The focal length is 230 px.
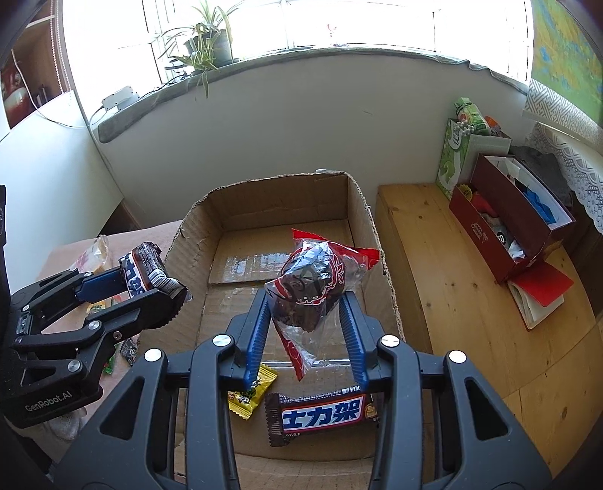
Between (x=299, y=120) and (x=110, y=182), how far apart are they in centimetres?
74.7

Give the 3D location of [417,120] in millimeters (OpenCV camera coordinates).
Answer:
(330, -340, 553)

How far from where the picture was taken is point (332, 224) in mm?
260

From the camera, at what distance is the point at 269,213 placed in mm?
265

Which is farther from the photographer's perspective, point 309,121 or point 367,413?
point 309,121

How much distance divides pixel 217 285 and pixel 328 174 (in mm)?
161

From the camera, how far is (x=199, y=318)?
0.654 feet

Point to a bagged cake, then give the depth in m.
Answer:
[310, 284], 0.101 m

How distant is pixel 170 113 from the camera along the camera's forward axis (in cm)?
51.7

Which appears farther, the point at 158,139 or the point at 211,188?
the point at 211,188

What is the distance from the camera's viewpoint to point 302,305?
9.7 cm

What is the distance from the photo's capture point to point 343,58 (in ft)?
1.454

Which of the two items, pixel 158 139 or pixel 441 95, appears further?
pixel 158 139

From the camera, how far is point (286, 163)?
2.184ft

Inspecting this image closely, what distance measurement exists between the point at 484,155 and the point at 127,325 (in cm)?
77.7

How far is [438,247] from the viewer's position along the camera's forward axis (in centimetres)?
52.5

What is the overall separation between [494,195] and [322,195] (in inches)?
20.88

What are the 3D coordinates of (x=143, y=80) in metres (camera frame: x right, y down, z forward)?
(-0.915, -0.903, 0.861)
